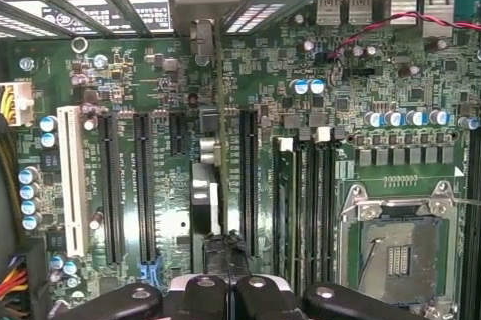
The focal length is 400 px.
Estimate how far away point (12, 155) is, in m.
0.22
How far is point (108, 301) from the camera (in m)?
0.10
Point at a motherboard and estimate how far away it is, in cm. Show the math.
Location: (340, 152)
Opposite edges: (19, 148), (468, 173)
Size in the image = sqrt((468 - 19)**2 + (173 - 148)**2) = 450 px
Real size ~ 27.2 cm
Depth = focal length * real size / size in the image = 400 * 27.2 / 450 = 24.2 cm
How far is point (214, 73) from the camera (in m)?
0.22
